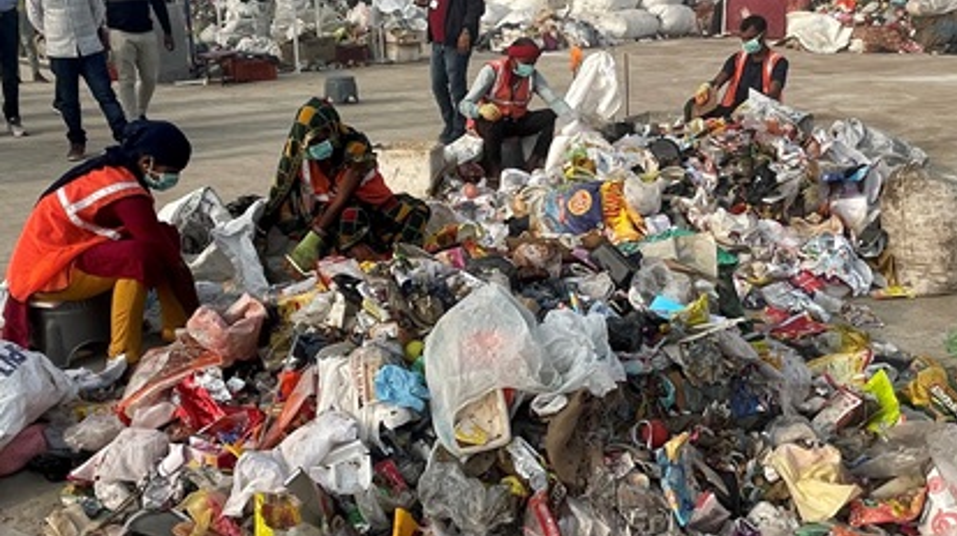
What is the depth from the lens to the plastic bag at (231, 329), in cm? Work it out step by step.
Edge pixels: (184, 329), (262, 329)
Physical size parallel to the image plane: about 30.2 cm
Size in the image = 262 - 184 = 78 px
Focal length: about 1010 px
Distance from the camera = focal length * physical size / size in the image = 1010 * 30.2 / 78 = 391.1 cm
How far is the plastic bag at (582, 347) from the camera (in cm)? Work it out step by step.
Edge pixels: (567, 308), (567, 394)
Physical size parallel to the image plane: about 28.5 cm
Size in the image = 394 - 308 = 86 px
Distance from the camera = focal length * physical size / size in the image = 1010 * 28.5 / 86 = 334.7 cm
